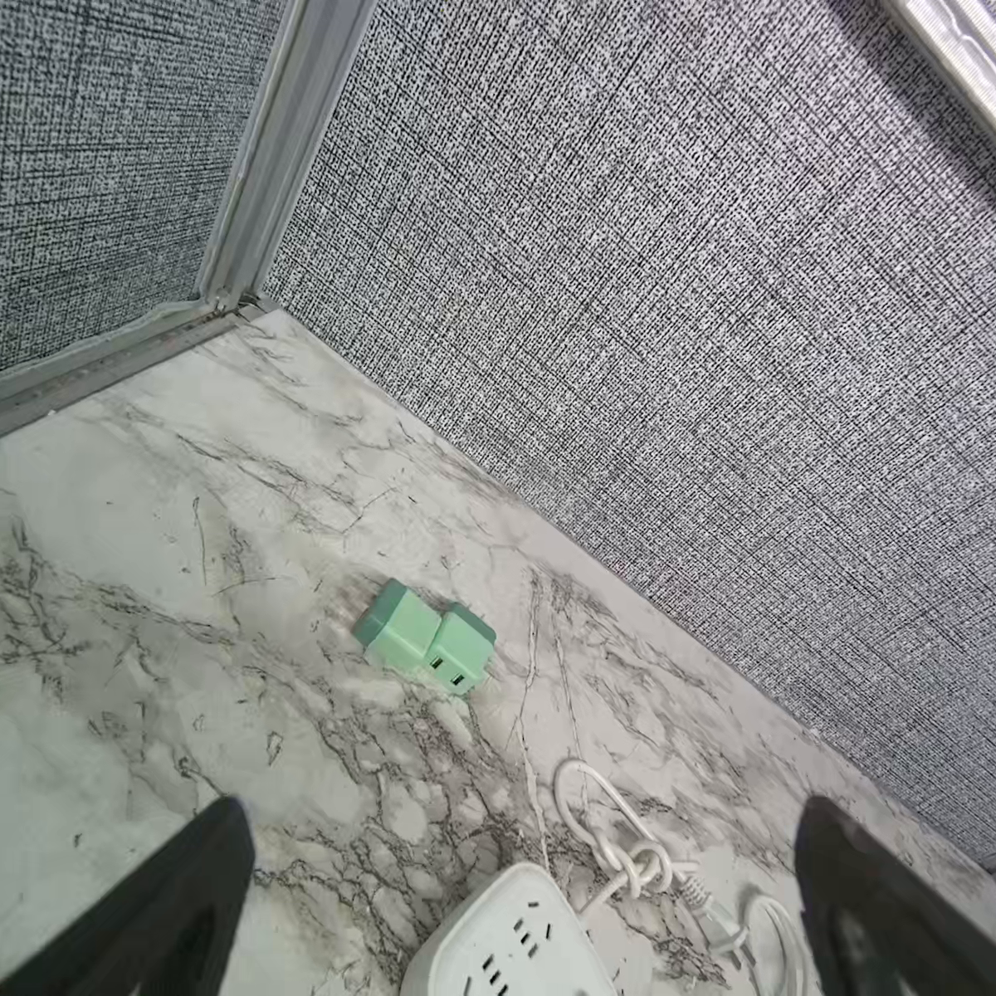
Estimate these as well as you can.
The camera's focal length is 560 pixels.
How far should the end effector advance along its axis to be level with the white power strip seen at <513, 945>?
8.6 centimetres
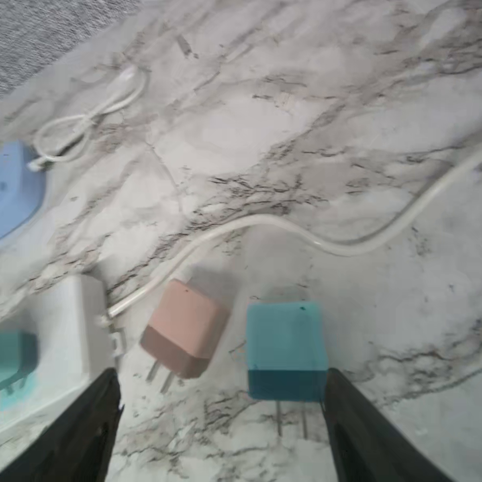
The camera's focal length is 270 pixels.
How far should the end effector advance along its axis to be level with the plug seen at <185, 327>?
6.4 centimetres
